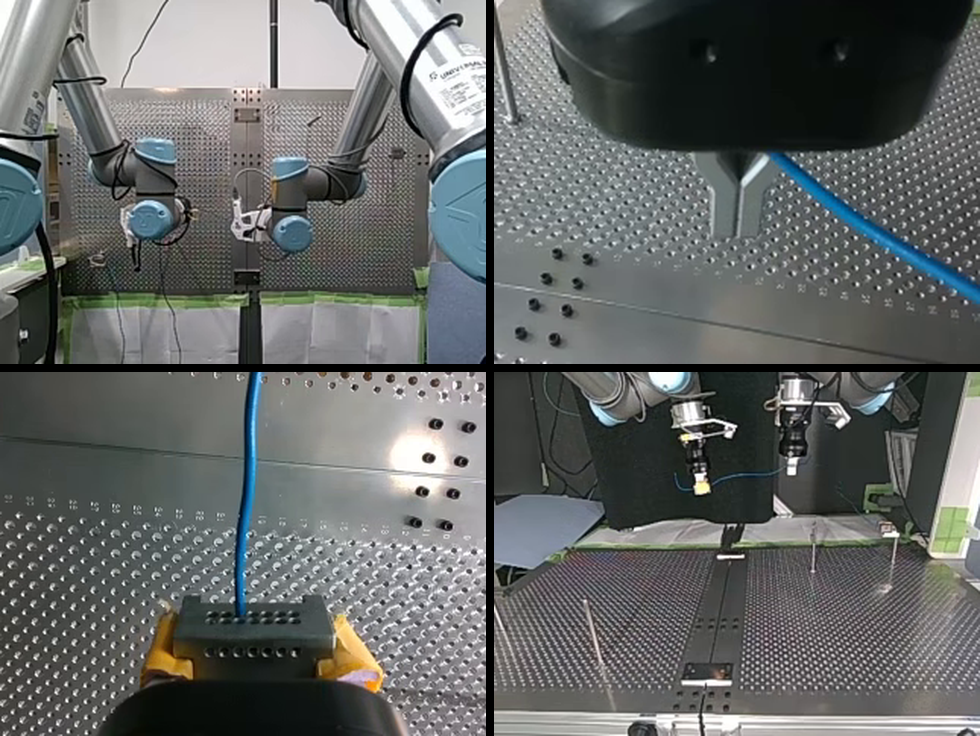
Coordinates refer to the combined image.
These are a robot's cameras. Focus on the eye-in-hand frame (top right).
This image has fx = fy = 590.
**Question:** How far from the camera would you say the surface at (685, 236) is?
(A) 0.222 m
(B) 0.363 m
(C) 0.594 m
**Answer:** (C)

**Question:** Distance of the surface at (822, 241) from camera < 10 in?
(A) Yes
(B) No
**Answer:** (B)

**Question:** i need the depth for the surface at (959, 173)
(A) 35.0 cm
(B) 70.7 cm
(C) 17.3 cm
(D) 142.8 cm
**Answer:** (B)

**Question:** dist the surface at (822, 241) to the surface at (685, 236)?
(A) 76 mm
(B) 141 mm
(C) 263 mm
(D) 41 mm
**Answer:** (B)

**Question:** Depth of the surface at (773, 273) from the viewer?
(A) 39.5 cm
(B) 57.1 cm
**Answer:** (B)

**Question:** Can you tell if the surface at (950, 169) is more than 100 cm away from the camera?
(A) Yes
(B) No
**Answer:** (B)

